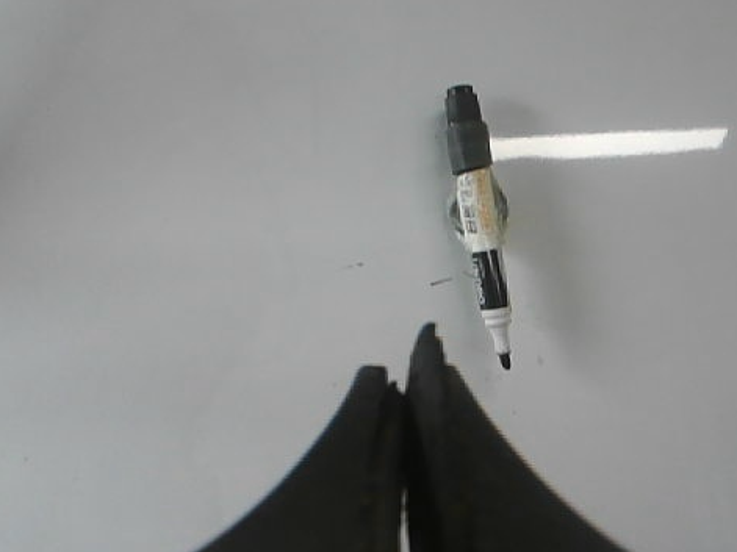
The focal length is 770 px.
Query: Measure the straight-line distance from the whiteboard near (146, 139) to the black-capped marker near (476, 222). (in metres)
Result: 0.167 metres
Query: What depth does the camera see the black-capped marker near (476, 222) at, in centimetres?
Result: 35.8 centimetres from the camera.
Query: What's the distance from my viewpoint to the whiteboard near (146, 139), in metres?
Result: 0.385 metres from the camera.
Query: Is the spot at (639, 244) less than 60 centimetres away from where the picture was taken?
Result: yes
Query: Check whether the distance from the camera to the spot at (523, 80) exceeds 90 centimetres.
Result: no
